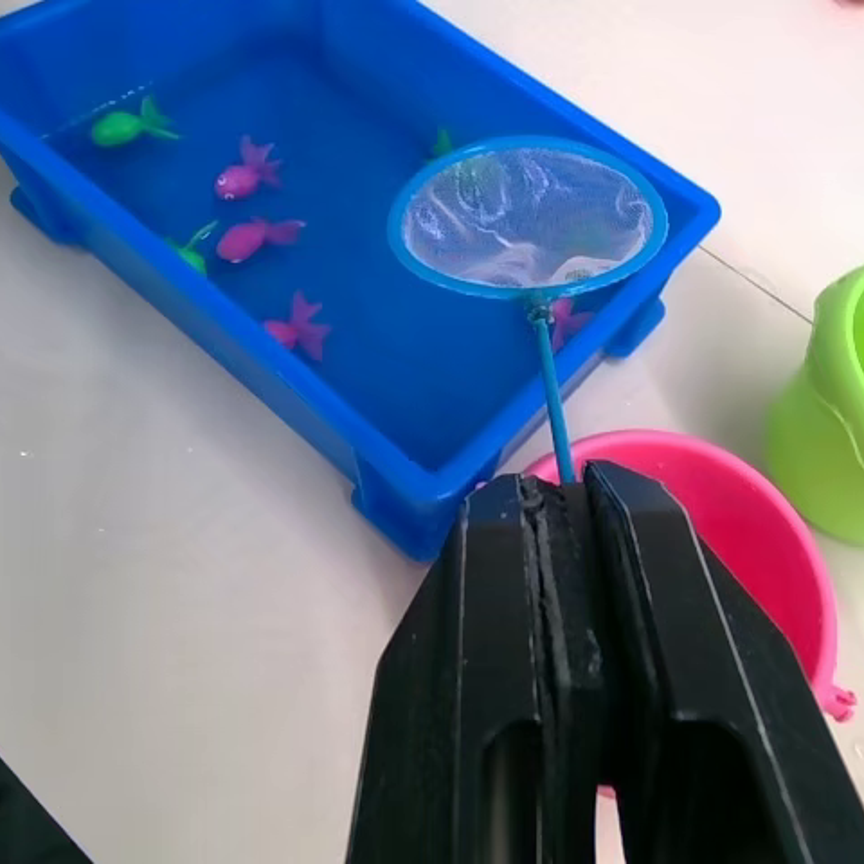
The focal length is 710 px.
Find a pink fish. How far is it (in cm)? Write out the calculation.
Position in the image: (242, 242)
Edge pixels: (217, 251), (298, 221)
Size in the image = sqrt((298 - 217)**2 + (251 - 221)**2) = 86 px
True size ~ 4.2 cm
Distance = focal length * true size / size in the image = 710 * 4.2 / 86 = 34.7 cm
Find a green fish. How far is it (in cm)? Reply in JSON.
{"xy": [121, 126], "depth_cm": 34.7}
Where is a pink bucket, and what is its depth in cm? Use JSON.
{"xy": [742, 517], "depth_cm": 27.6}
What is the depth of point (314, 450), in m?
0.318
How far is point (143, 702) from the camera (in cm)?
26.5
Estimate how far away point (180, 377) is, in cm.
32.5
